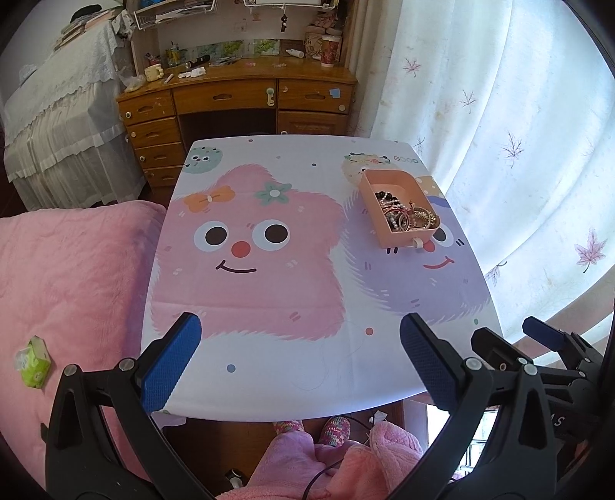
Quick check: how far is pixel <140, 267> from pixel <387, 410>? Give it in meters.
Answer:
1.078 meters.
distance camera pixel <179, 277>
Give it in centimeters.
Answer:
36.6 centimeters.
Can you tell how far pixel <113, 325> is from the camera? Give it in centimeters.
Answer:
43.4 centimeters.
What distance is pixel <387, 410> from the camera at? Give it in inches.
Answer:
30.2 inches.
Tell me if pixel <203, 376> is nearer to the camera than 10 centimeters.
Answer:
No.
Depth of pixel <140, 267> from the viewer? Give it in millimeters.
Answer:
552 millimeters.
